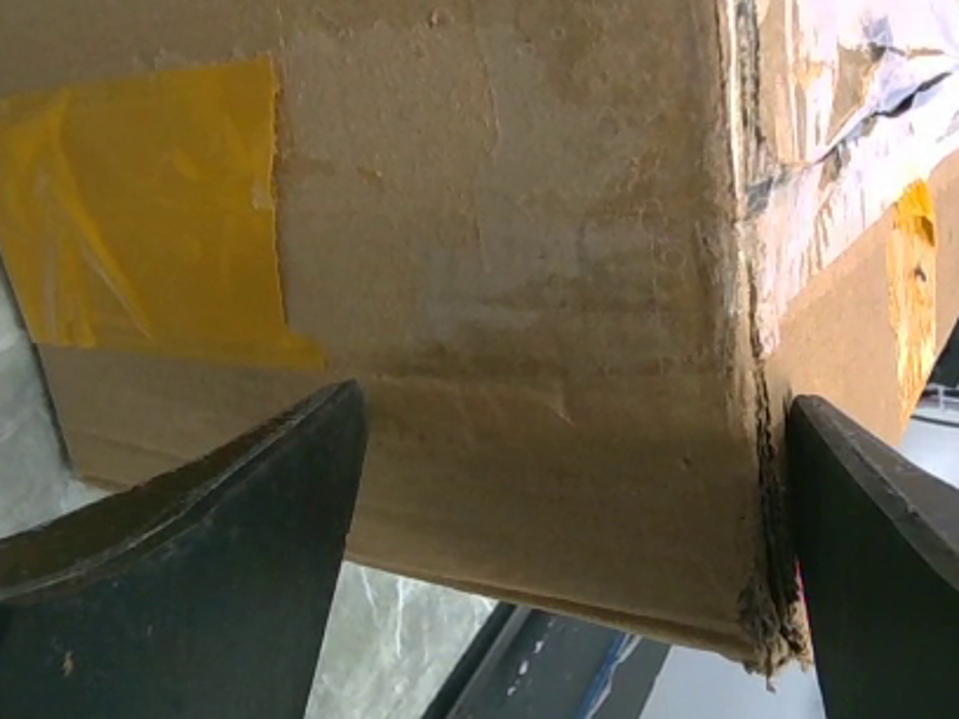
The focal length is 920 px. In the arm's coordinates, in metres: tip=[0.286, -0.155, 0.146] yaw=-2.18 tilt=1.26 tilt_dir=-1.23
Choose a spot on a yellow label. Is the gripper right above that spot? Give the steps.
Yellow label: at (128, 189)
Spot straight below the gripper: (64, 371)
Gap right in the picture ≈ -0.023 m, ignoring height (the point only appears right of the landing spot because of the viewpoint)
Gap up in the picture ≈ 0.038 m
Picture right, in the arm's axes = (cos(yaw), sin(yaw)) = (cos(-2.18), sin(-2.18)) = (-0.572, -0.820)
Picture up, in the arm's axes = (-sin(yaw), cos(yaw)) = (0.820, -0.572)
Move = gap right × picture right + gap up × picture up = -0.023 × (-0.572, -0.820) + 0.038 × (0.820, -0.572) = (0.044, -0.003) m
New position = tip + move = (0.286, -0.155) + (0.044, -0.003) = (0.330, -0.158) m
Distance to move = √(0.044² + (-0.003)²) = 0.044 m
Lined up (within 0.02 m)? 0.044 ≥ 0.02, so no
